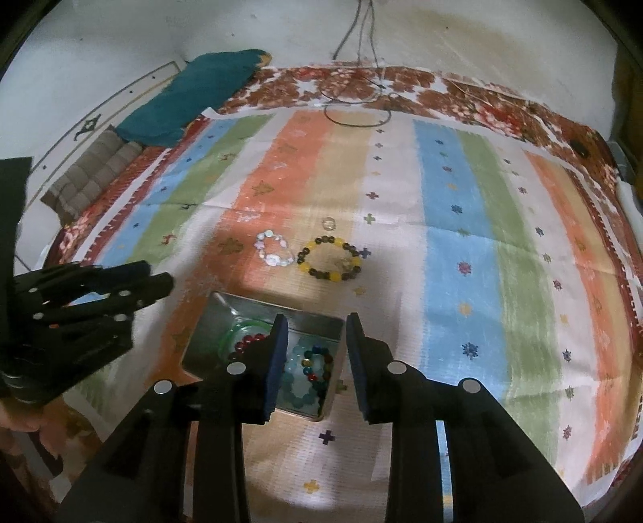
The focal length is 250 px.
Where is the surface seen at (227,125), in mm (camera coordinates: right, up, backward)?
(-278, 410, -616)

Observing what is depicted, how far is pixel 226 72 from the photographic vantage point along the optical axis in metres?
0.685

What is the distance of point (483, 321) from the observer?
0.252m

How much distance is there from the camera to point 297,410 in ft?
0.732

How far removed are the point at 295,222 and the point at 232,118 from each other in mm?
538

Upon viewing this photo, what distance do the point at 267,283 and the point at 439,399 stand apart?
269 millimetres

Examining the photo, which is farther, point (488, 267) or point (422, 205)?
point (422, 205)

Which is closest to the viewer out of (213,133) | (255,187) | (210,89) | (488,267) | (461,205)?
(488,267)

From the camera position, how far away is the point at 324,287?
0.304m

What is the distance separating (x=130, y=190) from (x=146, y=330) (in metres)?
0.453

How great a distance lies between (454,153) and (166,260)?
608 mm

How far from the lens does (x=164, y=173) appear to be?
0.509m

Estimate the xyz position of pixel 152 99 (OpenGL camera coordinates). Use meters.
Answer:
(-0.624, 0.607, -0.606)

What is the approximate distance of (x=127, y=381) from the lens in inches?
8.98

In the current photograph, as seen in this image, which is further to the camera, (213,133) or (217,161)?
(213,133)

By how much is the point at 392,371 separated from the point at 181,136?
806 millimetres

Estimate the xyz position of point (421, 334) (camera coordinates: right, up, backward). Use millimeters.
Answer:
(113, -80, -253)

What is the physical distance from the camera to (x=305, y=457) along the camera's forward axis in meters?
0.188

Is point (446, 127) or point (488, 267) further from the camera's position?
point (446, 127)

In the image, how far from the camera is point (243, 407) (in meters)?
0.068

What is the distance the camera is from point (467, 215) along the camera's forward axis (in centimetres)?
34.5

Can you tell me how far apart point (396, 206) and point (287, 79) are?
742mm

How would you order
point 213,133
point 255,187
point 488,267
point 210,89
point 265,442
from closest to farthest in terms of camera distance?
point 265,442
point 488,267
point 255,187
point 213,133
point 210,89
